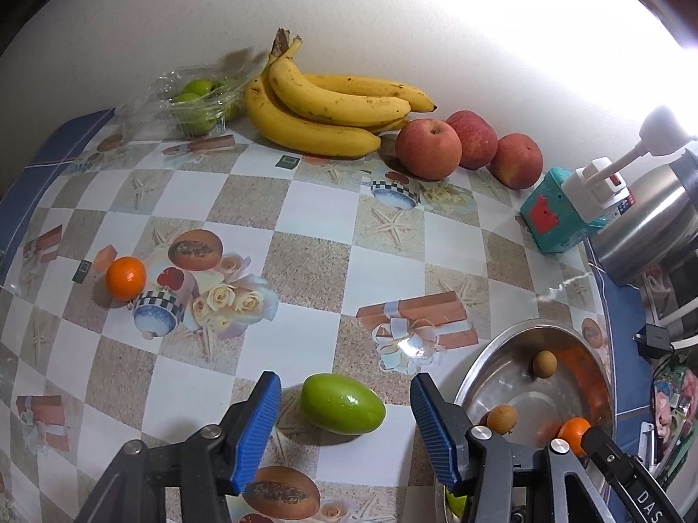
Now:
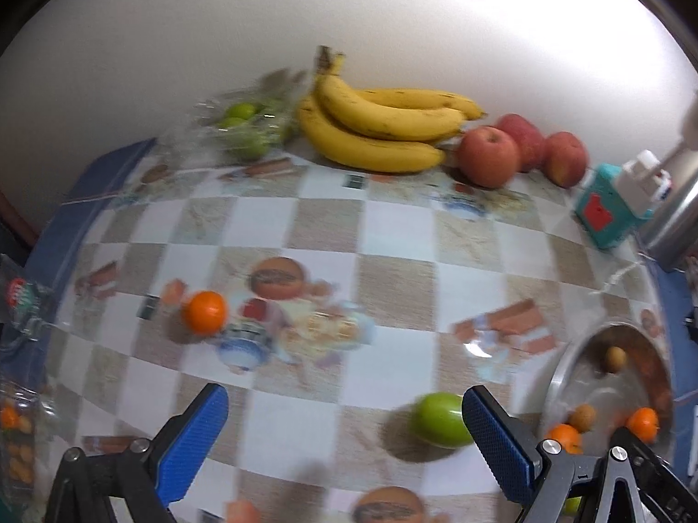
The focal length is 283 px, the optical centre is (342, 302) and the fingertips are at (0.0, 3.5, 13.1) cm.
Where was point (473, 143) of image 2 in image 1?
[414, 133]
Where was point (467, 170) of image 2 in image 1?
[405, 160]
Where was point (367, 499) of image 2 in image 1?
[258, 477]
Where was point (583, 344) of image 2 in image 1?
[506, 342]
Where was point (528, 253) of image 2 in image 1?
[458, 247]
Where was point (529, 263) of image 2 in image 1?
[457, 256]
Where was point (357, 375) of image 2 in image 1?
[256, 349]
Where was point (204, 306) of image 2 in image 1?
[125, 271]
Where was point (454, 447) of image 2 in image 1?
[350, 434]
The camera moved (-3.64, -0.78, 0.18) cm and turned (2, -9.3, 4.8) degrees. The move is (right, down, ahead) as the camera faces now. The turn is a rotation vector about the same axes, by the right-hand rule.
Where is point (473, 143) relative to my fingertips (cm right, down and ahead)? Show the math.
In image 1: (414, 133)
Lens distortion: too large to triangulate
Depth by eye ≈ 23.2 cm
Right of the camera ≈ 13.3 cm
Down from the camera ≈ -16.2 cm
Offset = (right, down, depth) − fingertips = (13.3, -16.2, 23.2) − (0.0, 3.5, 13.1) = (13.3, -19.7, 10.1) cm
Would the fingertips close on that exact spot? no
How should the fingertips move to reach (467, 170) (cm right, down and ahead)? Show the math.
In image 1: (405, 160)
Lens distortion: too large to triangulate
Depth by eye ≈ 25.3 cm
Right of the camera ≈ 13.2 cm
Down from the camera ≈ -13.9 cm
Offset = (right, down, depth) − fingertips = (13.2, -13.9, 25.3) − (0.0, 3.5, 13.1) = (13.2, -17.4, 12.2) cm
Would the fingertips close on that exact spot? no
